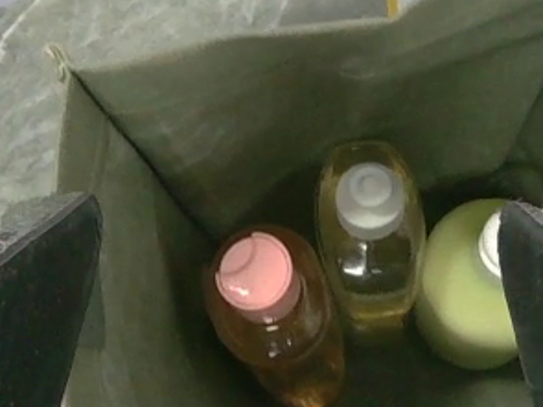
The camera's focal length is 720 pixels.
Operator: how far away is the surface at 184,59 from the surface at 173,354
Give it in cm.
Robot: 12.7 centimeters
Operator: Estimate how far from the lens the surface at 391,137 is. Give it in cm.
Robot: 35.8 centimeters
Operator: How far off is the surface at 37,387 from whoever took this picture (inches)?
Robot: 4.8 inches
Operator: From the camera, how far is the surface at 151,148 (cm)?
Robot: 26.7 centimeters
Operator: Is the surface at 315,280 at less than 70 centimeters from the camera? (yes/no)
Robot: yes
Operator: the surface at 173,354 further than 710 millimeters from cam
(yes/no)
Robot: no
